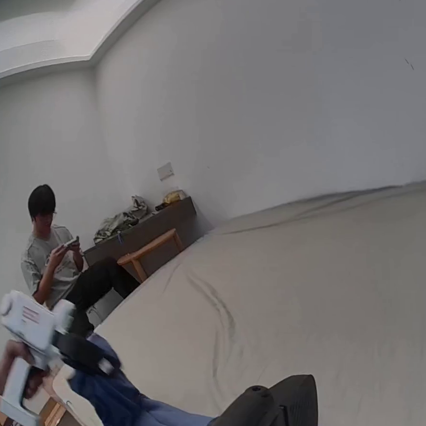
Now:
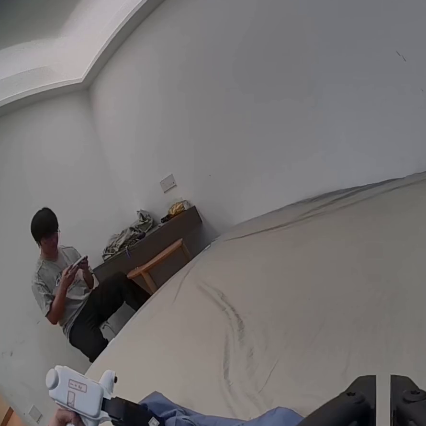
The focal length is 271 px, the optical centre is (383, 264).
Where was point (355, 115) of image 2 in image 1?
[359, 120]
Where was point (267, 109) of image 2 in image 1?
[272, 106]
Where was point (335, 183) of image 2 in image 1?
[333, 186]
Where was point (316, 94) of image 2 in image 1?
[321, 94]
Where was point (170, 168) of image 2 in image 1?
[169, 156]
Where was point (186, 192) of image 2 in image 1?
[183, 181]
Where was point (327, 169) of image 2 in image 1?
[326, 171]
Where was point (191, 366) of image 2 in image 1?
[179, 361]
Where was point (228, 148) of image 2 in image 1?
[228, 141]
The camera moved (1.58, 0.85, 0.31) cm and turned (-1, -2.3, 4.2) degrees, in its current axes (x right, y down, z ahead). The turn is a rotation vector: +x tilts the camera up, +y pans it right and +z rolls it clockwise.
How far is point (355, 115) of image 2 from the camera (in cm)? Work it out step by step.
Same point in image 1: (359, 120)
Lens distortion: too large to triangulate
Depth ≈ 129.0 cm
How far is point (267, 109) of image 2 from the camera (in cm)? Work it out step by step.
Same point in image 1: (272, 106)
Lens distortion: too large to triangulate
Depth ≈ 128.7 cm
